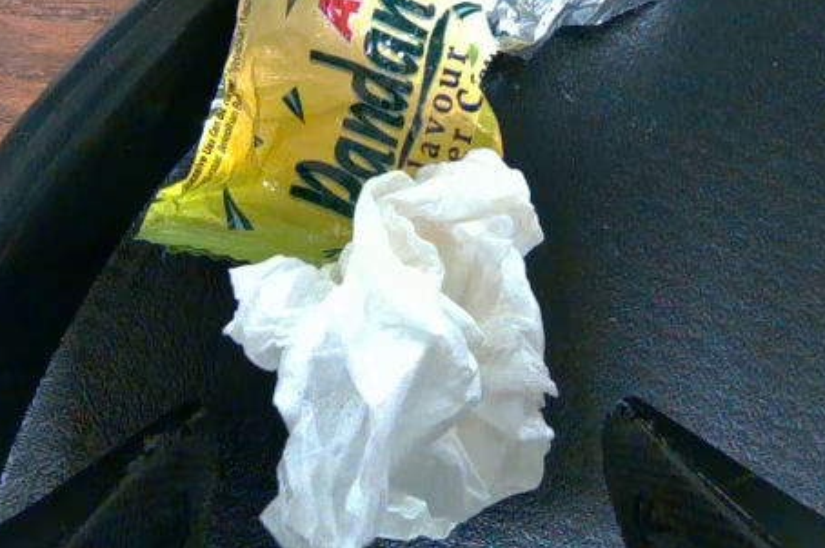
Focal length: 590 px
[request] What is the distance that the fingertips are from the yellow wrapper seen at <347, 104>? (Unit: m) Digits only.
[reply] 0.05
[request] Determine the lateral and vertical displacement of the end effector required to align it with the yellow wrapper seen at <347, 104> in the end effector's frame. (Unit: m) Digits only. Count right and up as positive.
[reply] [-0.01, 0.05]
